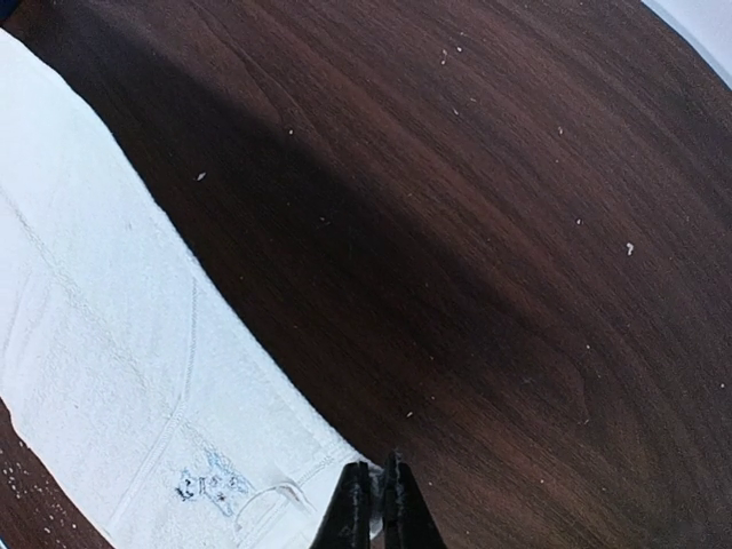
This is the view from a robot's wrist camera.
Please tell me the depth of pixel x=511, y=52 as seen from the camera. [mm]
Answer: Roughly 179 mm.
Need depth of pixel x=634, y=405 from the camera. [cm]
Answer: About 15.8 cm.
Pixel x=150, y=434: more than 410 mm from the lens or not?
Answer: no
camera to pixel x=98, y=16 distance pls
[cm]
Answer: That's 21.4 cm.
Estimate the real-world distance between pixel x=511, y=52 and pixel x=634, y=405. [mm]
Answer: About 197 mm, straight-line.
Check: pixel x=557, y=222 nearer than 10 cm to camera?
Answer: no
